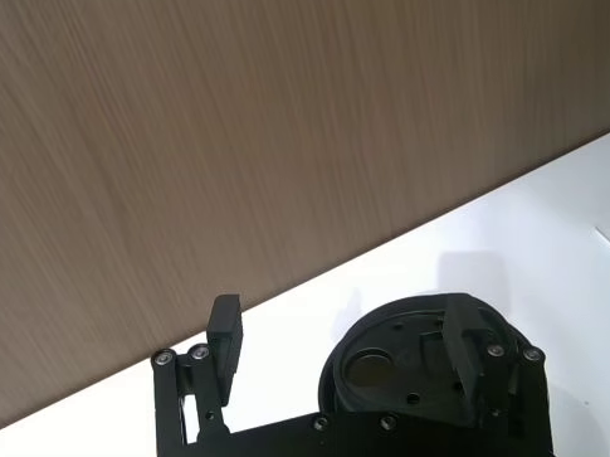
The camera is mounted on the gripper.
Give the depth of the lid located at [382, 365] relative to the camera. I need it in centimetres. 19.8
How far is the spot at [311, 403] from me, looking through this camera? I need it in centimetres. 33.0
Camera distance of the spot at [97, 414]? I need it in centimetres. 37.8
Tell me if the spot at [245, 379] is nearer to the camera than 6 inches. no
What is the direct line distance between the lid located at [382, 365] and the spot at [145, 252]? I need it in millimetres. 243
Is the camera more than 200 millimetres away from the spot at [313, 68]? yes
